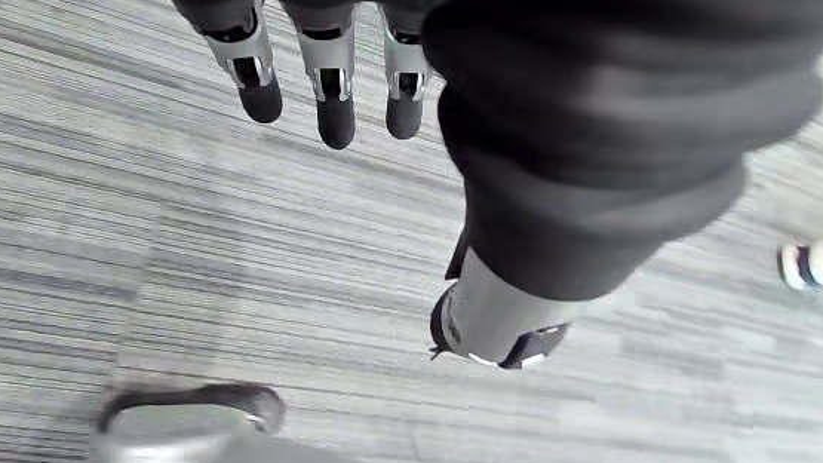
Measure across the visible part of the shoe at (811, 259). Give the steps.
Actual span ≈ 9.2 cm
Opposite edges: (811, 241), (811, 290)
Span in pixels = 290 - 241 = 49 px
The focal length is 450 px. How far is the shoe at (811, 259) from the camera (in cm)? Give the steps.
Depth = focal length · actual span / span in pixels = 450 · 9.2 / 49 = 84.5 cm
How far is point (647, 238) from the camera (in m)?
0.074
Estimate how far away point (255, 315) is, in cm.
48.6
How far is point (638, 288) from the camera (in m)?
0.695
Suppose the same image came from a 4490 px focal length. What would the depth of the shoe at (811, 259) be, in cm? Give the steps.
Depth = focal length · actual span / span in pixels = 4490 · 9.2 / 49 = 843.0 cm
